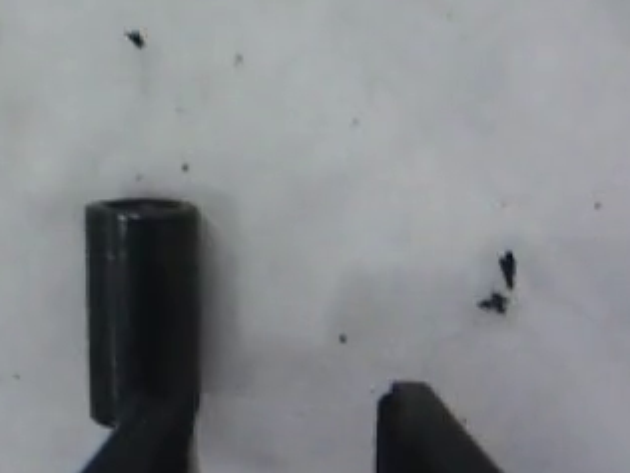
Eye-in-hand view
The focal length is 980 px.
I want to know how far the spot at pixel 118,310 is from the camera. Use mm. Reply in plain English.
The spot at pixel 118,310 has a depth from the camera of 154 millimeters.

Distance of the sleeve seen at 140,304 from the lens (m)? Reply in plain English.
The distance from the camera to the sleeve seen at 140,304 is 0.153 meters.

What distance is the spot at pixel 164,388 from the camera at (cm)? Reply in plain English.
The spot at pixel 164,388 lies at roughly 15.7 centimeters from the camera.

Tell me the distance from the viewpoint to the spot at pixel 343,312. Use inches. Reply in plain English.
Seen from the camera, the spot at pixel 343,312 lies at a depth of 6.3 inches.

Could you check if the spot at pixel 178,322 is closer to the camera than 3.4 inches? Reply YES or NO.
NO

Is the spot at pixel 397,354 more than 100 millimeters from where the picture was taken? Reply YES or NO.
YES

